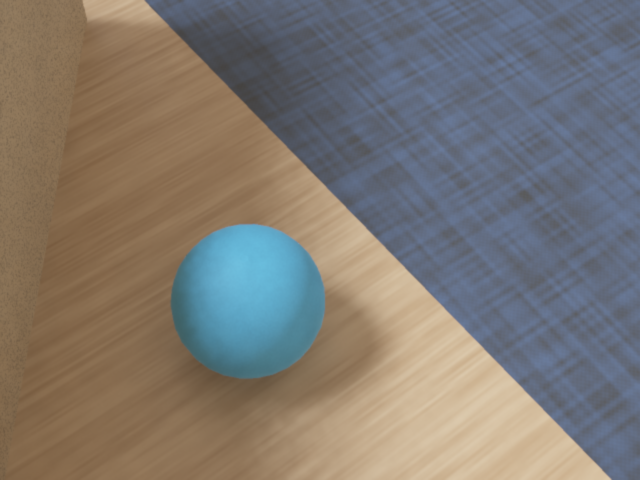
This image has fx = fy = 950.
**Does the ball @ <247, 301> fall at a range of less than 19 cm from the camera? Reply YES or NO.**
NO.

**How far back from the spot at pixel <319, 293> is the spot at pixel <445, 49> along the optical axis? Round it. Answer in a sentence.**
The offset in depth of the spot at pixel <445, 49> relative to the spot at pixel <319, 293> is 13 cm.

**What's the range from the camera to the spot at pixel <10, 335>? Round it. Answer in a sentence.**
The estimated depth of the spot at pixel <10, 335> from the camera is 35 cm.

**Checking: how far is the ball @ <247, 301> from the spot at pixel <467, 69>? Round it. Answer in a sentence.**
Between the ball @ <247, 301> and the spot at pixel <467, 69>, the distance is 20 cm.

**What depth would a depth sensor at the camera report for the spot at pixel <538, 115>? Round it. Answer in a sentence.**
The spot at pixel <538, 115> sits 44 cm from the camera.

**Report the depth value at the spot at pixel <250, 414>. Round it. Answer in a sentence.**
The range from the camera to the spot at pixel <250, 414> is 35 cm.

**21 cm — is the spot at pixel <393, 124> closer than that to the camera? Reply YES or NO.**
NO.

**The spot at pixel <393, 124> to the spot at pixel <319, 293>, how far? Round it. Answer in a sentence.**
The direct distance between the spot at pixel <393, 124> and the spot at pixel <319, 293> works out to 13 cm.

